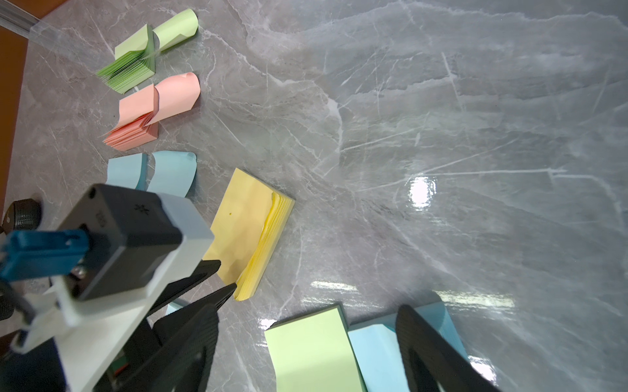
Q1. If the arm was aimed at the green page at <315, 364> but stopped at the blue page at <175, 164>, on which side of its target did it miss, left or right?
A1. Left.

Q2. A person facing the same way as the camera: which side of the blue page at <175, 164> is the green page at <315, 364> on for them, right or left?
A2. Right.

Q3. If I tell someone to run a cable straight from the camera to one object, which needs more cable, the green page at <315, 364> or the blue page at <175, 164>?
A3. The blue page.

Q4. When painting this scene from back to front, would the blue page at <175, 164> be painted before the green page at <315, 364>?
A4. Yes.

